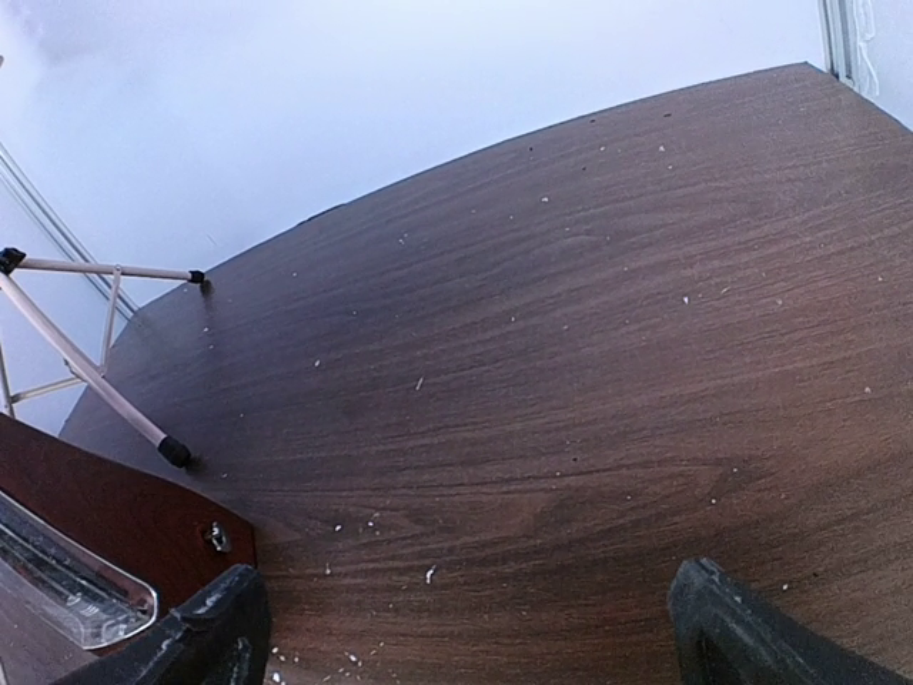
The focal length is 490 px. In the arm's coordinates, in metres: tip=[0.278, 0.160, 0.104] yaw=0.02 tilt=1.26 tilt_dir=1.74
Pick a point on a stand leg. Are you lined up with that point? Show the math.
Stand leg: at (83, 367)
Going straight down, the gripper lands at: (581, 656)
Error right in the image ≈ -0.370 m
Error up in the image ≈ 0.203 m
Image right, in the arm's axes = (cos(yaw), sin(yaw)) = (cos(0.02), sin(0.02)) = (1.000, 0.020)
Image up, in the arm's axes = (-sin(yaw), cos(yaw)) = (-0.020, 1.000)
Move = error right · image right + error up · image up = -0.370 · (1.000, 0.020) + 0.203 · (-0.020, 1.000) = (-0.374, 0.196) m
New position = tip + move = (0.278, 0.160) + (-0.374, 0.196) = (-0.096, 0.356) m
Distance to move = √((-0.374)² + 0.196²) = 0.422 m
Lined up (within 0.02 m)? 0.422 ≥ 0.02, so no
